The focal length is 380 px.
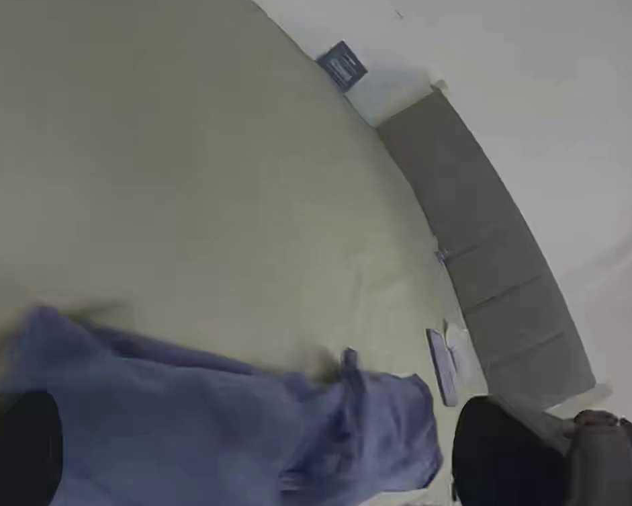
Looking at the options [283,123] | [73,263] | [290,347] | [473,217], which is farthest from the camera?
[473,217]

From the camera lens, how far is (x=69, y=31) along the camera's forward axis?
0.245 m

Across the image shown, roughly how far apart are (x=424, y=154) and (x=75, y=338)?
1259mm

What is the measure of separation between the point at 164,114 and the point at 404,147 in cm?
111.5

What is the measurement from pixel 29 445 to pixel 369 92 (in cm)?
150.3

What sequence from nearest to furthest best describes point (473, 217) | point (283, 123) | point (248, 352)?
point (248, 352)
point (283, 123)
point (473, 217)

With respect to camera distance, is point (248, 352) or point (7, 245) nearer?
point (7, 245)

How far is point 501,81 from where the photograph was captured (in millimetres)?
1436

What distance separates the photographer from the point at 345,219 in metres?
0.624

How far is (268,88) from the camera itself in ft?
2.001

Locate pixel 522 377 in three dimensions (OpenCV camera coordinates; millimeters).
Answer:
(529, 320, 860)

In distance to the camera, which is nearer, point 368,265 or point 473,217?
point 368,265

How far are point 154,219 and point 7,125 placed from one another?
0.412ft

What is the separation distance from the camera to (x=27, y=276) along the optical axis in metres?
0.161

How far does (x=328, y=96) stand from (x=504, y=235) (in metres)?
0.635

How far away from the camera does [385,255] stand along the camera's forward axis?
2.388 ft

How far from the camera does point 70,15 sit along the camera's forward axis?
251 millimetres

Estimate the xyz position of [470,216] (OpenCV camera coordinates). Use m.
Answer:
(0.466, -0.103, 1.090)

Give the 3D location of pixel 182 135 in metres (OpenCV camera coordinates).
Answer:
(-0.125, -0.111, 0.334)

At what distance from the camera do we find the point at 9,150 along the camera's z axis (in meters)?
0.171

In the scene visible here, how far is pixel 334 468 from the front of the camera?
0.870ft

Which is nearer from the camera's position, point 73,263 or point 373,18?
point 73,263

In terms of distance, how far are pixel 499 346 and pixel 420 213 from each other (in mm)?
453
